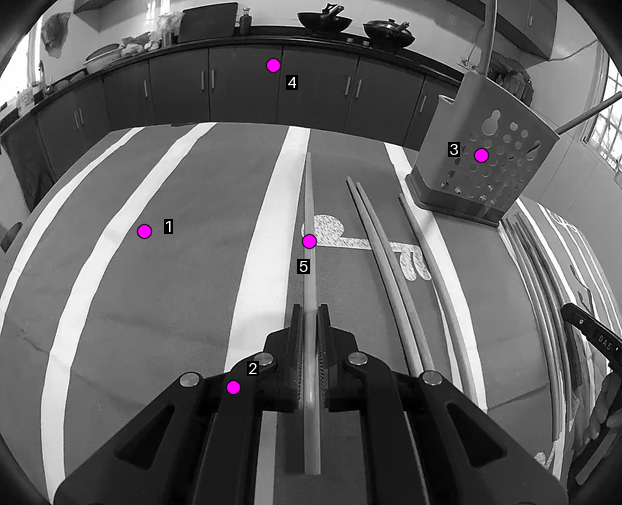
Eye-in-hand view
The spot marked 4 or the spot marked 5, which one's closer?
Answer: the spot marked 5
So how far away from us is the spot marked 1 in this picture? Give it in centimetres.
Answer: 15 cm
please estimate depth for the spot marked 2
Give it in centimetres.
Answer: 6 cm
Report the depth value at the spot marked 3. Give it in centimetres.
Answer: 17 cm
